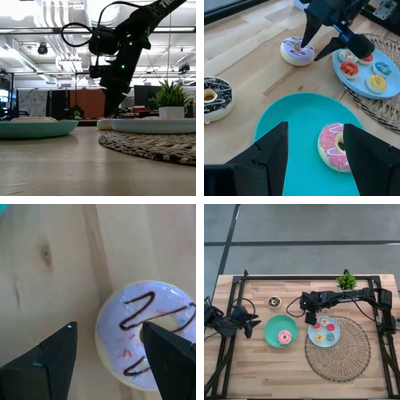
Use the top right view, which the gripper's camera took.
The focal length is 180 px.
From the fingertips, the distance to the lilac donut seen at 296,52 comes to thirty-one centimetres.
